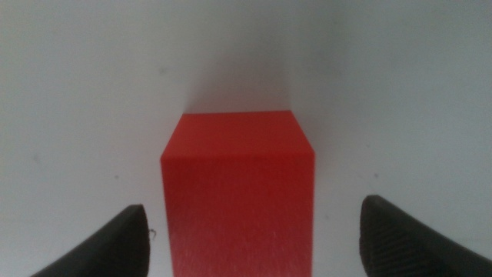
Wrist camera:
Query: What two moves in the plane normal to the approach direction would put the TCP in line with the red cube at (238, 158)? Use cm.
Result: 0.7 centimeters left, 2.7 centimeters up
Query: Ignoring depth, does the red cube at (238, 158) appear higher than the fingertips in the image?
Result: yes
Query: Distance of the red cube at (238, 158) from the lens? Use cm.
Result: 10.5 centimeters
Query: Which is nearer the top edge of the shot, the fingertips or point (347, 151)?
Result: point (347, 151)
